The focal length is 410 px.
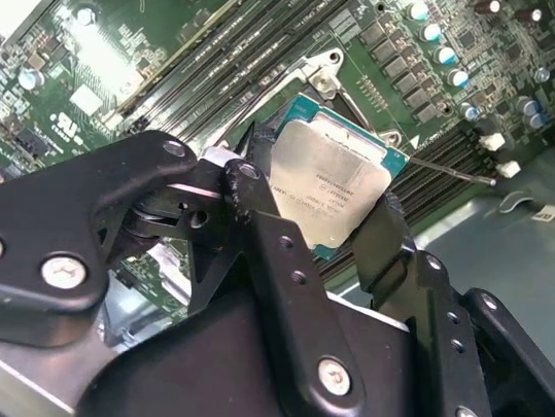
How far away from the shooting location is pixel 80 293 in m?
0.06

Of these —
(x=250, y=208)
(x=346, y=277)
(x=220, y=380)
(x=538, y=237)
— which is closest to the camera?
(x=220, y=380)

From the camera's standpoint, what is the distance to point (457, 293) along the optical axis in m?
0.12

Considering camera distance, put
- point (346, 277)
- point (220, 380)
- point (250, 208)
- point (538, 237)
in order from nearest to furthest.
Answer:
point (220, 380), point (250, 208), point (538, 237), point (346, 277)

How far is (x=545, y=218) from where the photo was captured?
7.99 inches

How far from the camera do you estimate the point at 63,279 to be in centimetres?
6.2

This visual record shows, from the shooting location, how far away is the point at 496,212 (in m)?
0.23

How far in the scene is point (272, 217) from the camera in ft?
0.31

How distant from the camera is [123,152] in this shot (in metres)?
0.10

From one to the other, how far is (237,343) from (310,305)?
1.5 cm

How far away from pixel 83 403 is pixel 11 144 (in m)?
0.23

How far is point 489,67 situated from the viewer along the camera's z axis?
212mm

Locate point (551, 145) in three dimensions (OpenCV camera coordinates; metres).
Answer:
(0.161, -0.037, 0.231)

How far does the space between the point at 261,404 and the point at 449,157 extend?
0.21 meters

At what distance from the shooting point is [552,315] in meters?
0.17

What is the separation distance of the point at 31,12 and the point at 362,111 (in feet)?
0.57

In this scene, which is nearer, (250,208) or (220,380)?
(220,380)

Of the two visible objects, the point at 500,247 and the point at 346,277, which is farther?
the point at 346,277

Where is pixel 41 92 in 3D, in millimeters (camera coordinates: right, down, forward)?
(-126, -62, 220)

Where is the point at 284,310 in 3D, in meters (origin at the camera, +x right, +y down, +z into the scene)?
(0.001, 0.018, 0.071)

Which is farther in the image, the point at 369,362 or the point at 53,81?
the point at 53,81

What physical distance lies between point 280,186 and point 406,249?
1.91 inches

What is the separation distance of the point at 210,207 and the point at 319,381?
59 millimetres
